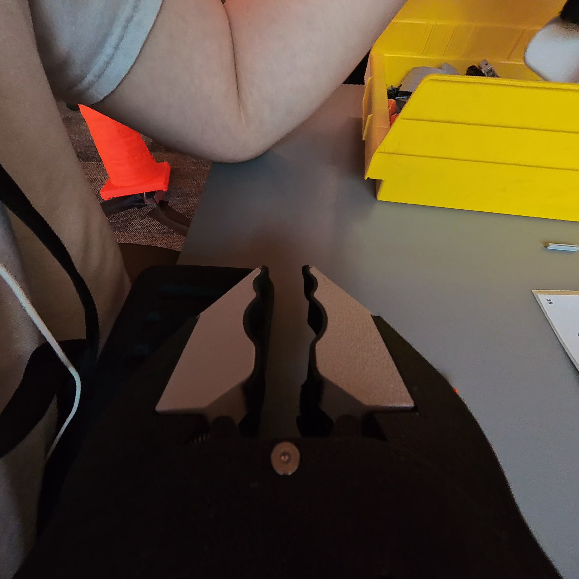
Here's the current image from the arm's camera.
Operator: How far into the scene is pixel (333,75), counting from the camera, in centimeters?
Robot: Approx. 20.1 cm
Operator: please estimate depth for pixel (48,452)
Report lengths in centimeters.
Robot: Approx. 11.6 cm
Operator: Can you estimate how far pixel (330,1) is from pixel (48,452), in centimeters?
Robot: Approx. 31.8 cm
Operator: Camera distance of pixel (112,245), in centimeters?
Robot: Approx. 18.3 cm
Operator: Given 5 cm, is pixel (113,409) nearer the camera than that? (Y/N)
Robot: N
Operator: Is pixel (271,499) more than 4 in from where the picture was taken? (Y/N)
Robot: N
